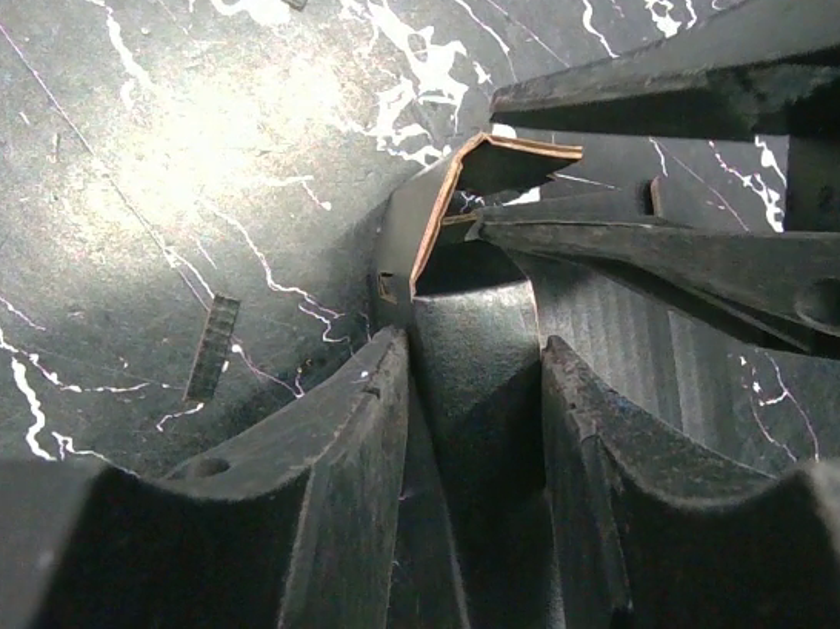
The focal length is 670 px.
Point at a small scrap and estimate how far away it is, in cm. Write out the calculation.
Position in the image: (211, 351)
Opposite edges: (197, 402), (228, 299)
Span in pixels = sqrt((228 - 197)^2 + (402 - 299)^2) = 108 px
Actual span: about 2.9 cm
Depth = focal length * actual span / span in pixels = 670 * 2.9 / 108 = 18.0 cm
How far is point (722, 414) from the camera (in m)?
0.261
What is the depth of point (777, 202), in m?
0.274
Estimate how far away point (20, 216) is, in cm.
16.3
